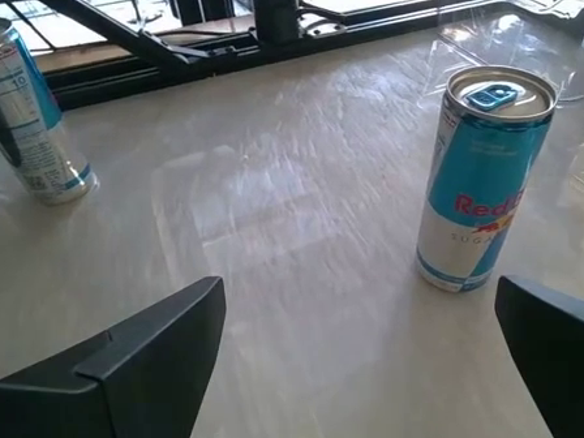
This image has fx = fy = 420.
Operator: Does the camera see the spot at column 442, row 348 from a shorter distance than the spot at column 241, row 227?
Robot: Yes.
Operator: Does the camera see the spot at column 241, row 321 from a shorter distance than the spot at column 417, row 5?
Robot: Yes.
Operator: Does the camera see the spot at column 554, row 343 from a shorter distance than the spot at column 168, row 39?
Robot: Yes.
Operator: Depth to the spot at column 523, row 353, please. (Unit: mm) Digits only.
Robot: 90
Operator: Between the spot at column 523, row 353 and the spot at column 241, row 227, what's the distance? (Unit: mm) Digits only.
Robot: 266
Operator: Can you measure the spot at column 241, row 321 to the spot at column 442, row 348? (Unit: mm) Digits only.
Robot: 127
